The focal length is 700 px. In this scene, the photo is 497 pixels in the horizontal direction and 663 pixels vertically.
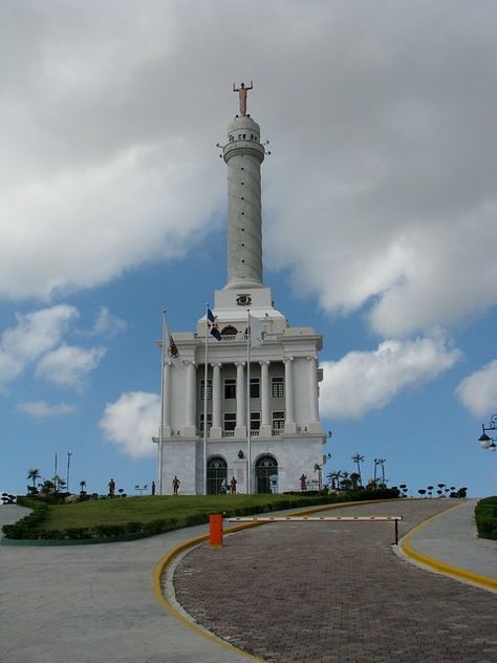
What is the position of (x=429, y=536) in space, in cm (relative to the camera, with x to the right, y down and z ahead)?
(610, 691, 2377)

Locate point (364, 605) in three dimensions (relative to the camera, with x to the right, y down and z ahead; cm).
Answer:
(215, 508, 1305)

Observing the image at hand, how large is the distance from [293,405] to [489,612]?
61.6 m

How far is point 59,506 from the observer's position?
45.0 meters

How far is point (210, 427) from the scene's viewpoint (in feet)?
251

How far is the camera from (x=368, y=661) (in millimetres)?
9531

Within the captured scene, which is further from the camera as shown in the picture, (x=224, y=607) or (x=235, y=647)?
(x=224, y=607)

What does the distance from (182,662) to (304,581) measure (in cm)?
717

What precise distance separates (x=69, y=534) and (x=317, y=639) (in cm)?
1507

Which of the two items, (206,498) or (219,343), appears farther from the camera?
(219,343)

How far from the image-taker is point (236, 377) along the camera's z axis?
255 feet

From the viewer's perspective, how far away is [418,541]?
22125 millimetres

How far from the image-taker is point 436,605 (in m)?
12.9

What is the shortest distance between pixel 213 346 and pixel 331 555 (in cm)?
5737

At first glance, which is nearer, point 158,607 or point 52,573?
point 158,607

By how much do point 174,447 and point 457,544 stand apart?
2107 inches

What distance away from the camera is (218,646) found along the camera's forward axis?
9.91 m

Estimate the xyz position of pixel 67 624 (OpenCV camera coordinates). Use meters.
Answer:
(-2.93, 4.75, 11.43)

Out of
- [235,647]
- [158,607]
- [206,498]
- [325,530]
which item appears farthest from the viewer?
[206,498]

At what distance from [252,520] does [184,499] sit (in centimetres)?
1666

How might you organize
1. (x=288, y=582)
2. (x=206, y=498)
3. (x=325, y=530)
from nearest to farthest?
(x=288, y=582)
(x=325, y=530)
(x=206, y=498)

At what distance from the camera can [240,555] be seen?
2039 cm

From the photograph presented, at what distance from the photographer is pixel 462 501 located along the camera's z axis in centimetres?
4859
